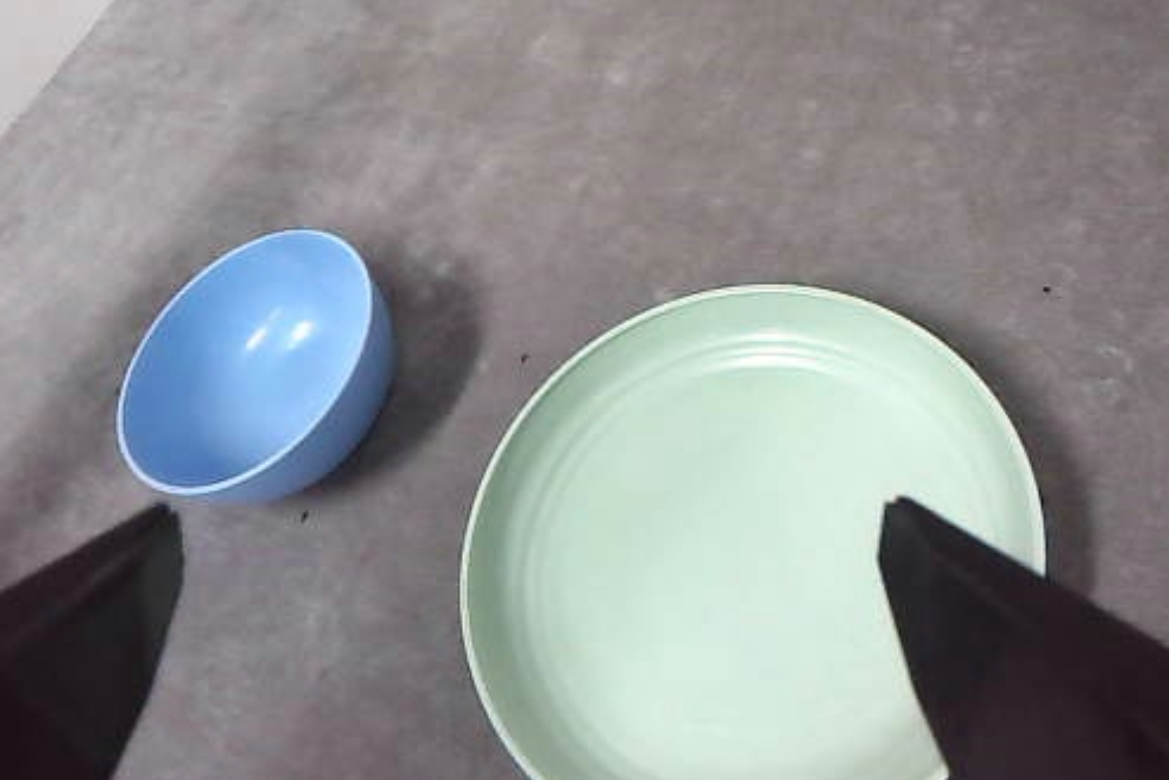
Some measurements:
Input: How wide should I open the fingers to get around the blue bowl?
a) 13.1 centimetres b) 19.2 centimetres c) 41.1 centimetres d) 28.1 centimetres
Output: a
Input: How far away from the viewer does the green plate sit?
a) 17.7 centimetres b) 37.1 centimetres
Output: b
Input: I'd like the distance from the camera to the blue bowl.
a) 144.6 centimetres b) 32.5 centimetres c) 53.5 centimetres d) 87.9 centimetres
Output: c
